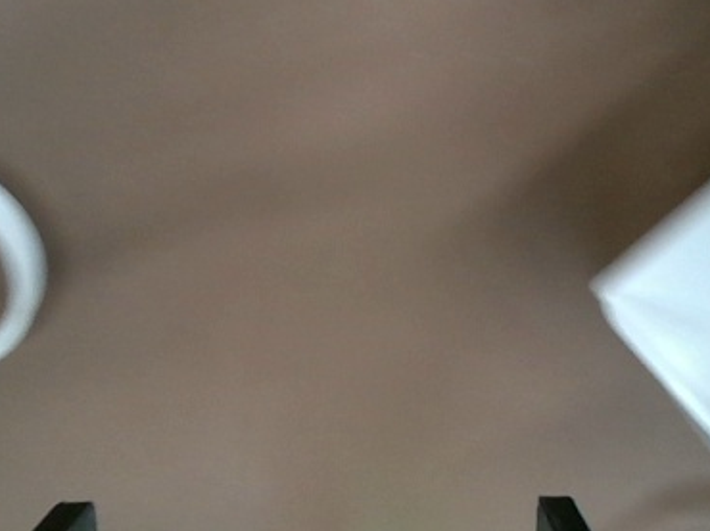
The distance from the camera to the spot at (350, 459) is 0.590m.
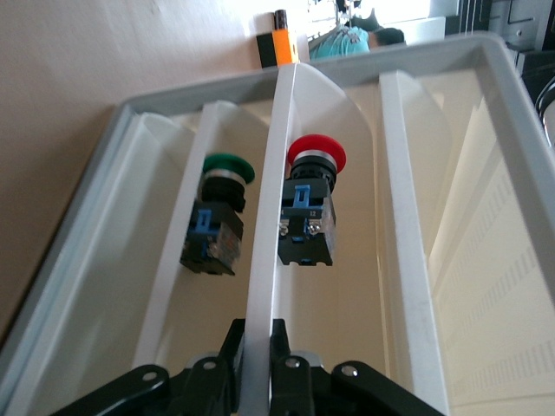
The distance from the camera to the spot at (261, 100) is 0.257m.
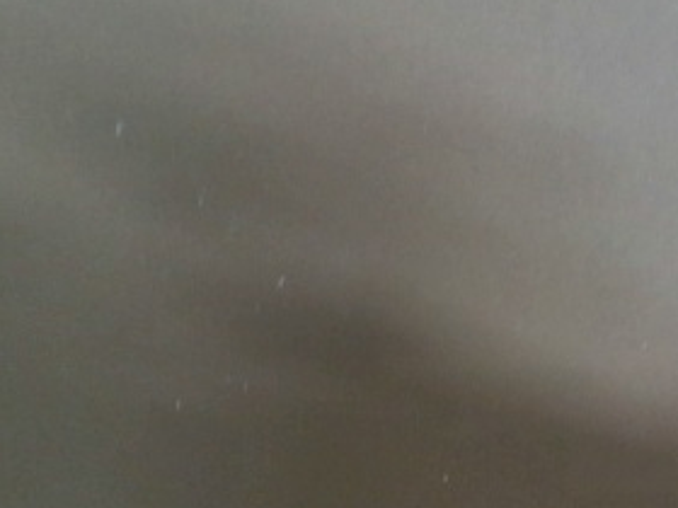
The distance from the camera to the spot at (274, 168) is 0.280m.
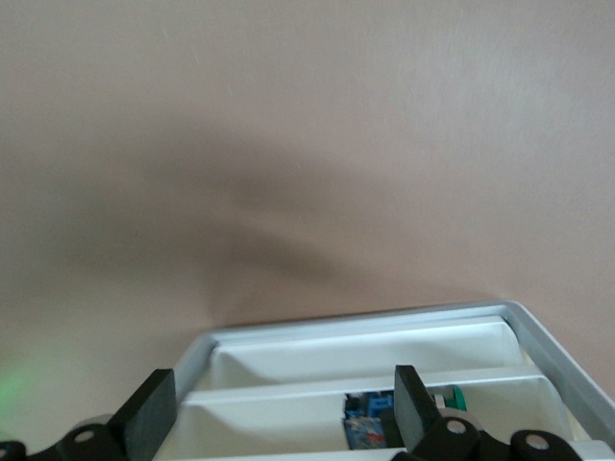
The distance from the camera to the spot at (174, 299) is 0.359m.
